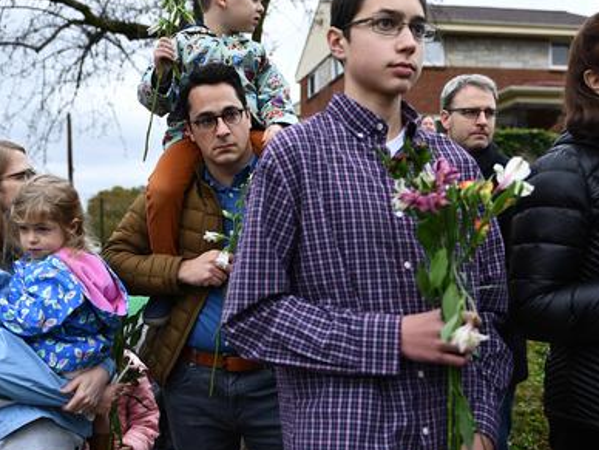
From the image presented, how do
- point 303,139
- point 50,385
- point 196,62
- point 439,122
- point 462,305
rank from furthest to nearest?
1. point 439,122
2. point 196,62
3. point 50,385
4. point 303,139
5. point 462,305

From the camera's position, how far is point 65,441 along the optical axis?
2.67m

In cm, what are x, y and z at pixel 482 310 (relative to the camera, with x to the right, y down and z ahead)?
(51, 24, 211)

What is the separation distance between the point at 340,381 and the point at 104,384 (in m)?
1.21

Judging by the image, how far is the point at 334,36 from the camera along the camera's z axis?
7.14ft

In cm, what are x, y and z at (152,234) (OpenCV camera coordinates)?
(-59, 4, 301)

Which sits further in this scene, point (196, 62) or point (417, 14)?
point (196, 62)

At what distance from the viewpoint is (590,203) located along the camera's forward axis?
228 cm

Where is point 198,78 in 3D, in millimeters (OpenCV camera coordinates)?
(-394, -572, 2904)

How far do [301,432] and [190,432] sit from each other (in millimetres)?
1051

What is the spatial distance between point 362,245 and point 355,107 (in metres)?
0.40

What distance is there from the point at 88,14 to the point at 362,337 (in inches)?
344

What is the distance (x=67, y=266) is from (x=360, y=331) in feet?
4.28

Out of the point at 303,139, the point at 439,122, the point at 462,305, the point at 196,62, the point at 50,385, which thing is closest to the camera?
the point at 462,305

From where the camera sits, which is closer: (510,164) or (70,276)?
(510,164)

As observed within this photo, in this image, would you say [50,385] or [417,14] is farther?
[50,385]

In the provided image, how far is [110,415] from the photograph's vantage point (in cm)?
304

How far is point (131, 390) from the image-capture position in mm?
3428

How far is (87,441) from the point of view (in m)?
3.02

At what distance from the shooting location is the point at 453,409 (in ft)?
5.86

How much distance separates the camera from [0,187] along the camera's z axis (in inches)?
116

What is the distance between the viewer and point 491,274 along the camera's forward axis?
2106 mm

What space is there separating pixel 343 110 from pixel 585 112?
2.91ft
